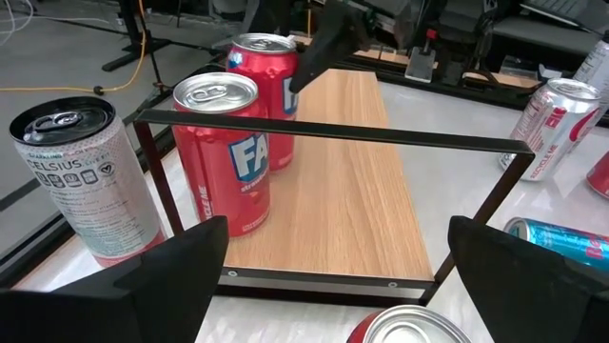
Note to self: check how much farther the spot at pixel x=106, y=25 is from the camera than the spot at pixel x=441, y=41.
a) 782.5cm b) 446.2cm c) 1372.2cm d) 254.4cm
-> d)
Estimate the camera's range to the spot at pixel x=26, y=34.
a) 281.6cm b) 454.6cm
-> a)
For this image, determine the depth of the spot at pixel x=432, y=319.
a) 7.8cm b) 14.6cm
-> b)
